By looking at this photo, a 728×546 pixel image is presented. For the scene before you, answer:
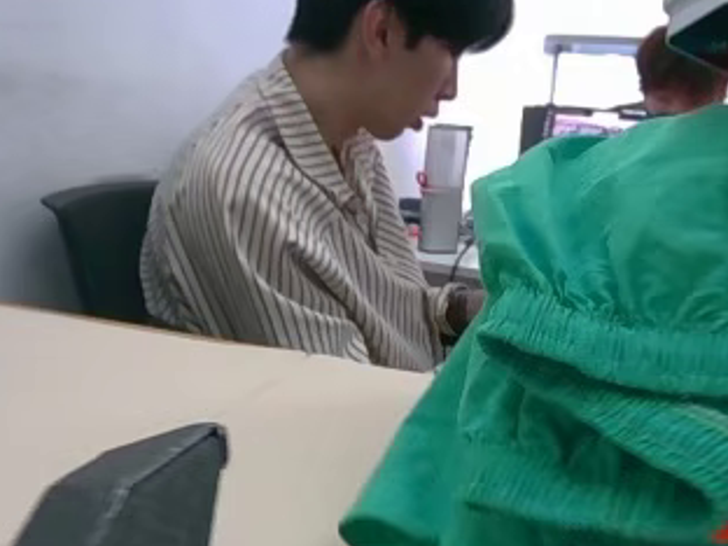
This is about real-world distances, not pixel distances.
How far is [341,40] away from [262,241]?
0.769 ft

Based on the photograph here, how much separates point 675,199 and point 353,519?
0.592 feet

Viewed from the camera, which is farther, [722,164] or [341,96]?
[341,96]

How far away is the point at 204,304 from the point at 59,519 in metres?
0.97

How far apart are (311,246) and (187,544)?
0.91 m

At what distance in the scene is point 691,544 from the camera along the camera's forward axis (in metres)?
0.30

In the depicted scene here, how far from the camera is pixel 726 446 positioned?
0.28m

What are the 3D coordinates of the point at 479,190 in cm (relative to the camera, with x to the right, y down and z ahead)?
(5.1, -3.6, 41.1)

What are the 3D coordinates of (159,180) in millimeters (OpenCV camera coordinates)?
(-241, -106, 1121)

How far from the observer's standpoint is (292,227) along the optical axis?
991 mm

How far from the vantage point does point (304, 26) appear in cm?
103.9

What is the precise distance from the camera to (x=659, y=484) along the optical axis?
0.986 ft

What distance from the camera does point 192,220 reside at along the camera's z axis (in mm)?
1018

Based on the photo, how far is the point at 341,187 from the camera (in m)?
1.05

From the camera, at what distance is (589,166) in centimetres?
40.6

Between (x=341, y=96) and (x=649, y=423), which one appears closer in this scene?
(x=649, y=423)

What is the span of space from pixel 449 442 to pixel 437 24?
0.71 metres

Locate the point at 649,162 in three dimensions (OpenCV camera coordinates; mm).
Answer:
(118, -46, 379)

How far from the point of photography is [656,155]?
1.249ft

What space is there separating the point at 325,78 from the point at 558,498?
2.603ft
